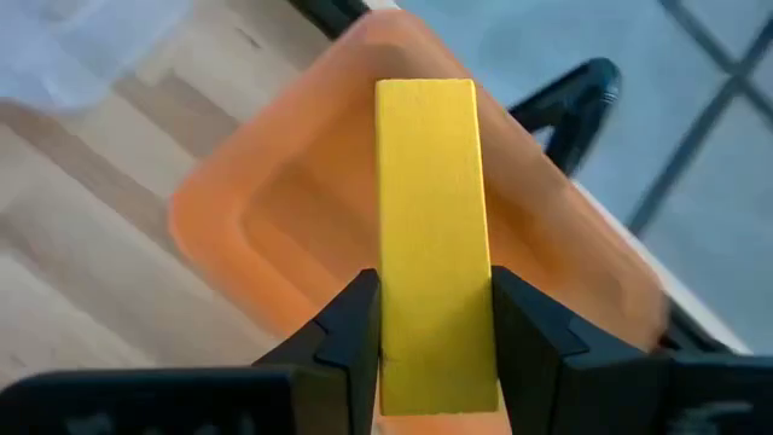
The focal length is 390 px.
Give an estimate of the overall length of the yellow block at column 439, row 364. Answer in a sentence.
A ruler laid along the yellow block at column 439, row 364 would read about 0.086 meters.

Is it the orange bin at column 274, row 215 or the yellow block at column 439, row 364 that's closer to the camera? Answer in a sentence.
For the orange bin at column 274, row 215 versus the yellow block at column 439, row 364, closer to the camera is the yellow block.

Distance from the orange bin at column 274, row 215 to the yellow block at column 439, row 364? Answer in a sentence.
A straight line from the yellow block at column 439, row 364 to the orange bin at column 274, row 215 would be 0.143 meters long.

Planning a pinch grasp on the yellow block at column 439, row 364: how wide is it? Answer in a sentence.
The width of the yellow block at column 439, row 364 is 0.027 meters.

